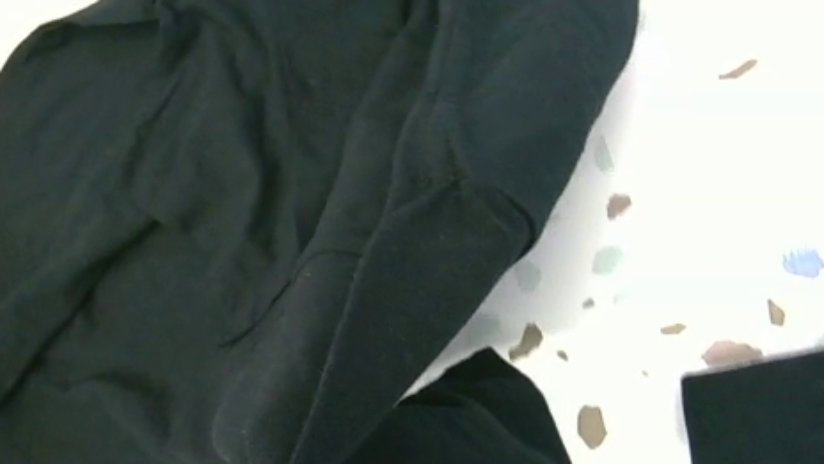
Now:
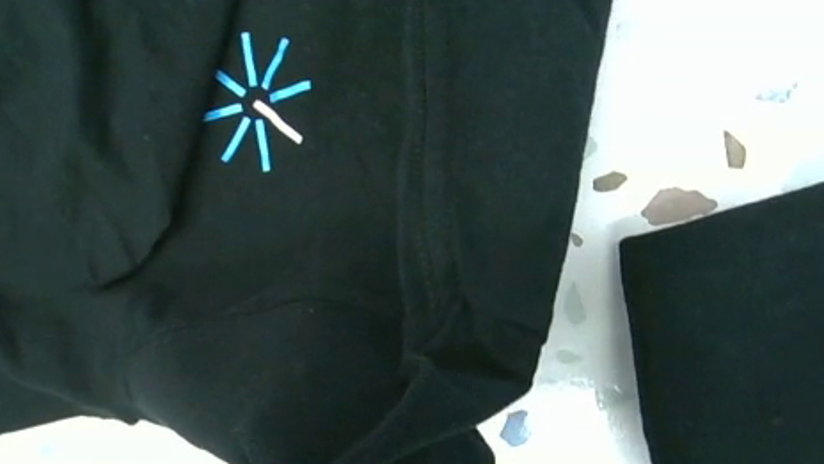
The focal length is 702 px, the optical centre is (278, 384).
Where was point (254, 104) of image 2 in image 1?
moved
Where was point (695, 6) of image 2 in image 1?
[743, 205]
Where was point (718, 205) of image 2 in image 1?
[763, 354]
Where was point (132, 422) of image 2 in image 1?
out of view
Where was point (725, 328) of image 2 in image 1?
[769, 451]
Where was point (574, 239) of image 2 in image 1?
[643, 372]
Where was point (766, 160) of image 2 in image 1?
[802, 324]
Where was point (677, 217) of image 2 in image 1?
[730, 363]
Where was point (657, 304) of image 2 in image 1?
[713, 429]
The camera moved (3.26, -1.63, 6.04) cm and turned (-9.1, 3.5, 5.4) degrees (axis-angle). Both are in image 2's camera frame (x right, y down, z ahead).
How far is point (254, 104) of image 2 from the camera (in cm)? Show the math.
Same point in image 1: it moved, so can't triangulate
Estimated depth ~ 27.7 cm
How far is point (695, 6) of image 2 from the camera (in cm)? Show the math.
Same point in image 1: (743, 205)
Lens distortion: small
Without the rotation = (743, 205) rotated by (9.1, -3.5, -5.4) degrees = (685, 47)
Parallax in y = 47 - 6 = 41 px
Pixels from centre = 47 - 384 = -337 px
Depth = (focal length * move down - pixels from centre * move ahead) / parallax = (702 * (-1.63) - (-337) * 6.04) / 41 = (-1144.26 - (-2035.48)) / 41 = 891.22 / 41 = 21.7 cm
